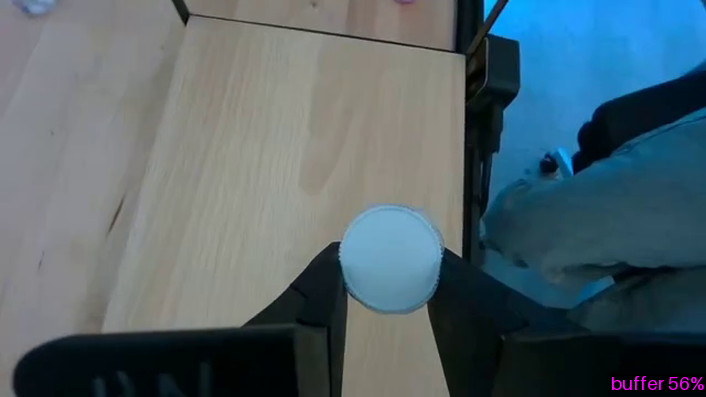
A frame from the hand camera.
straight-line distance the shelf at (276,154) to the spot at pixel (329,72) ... 7.0 cm
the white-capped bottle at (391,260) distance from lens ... 9.2 cm
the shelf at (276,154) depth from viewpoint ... 22.6 cm
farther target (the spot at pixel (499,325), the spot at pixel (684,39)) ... the spot at pixel (684,39)
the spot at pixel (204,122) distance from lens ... 22.7 cm
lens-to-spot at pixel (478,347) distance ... 6.8 cm
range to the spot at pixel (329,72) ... 24.5 cm
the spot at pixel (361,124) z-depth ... 23.7 cm
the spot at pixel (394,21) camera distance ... 31.8 cm
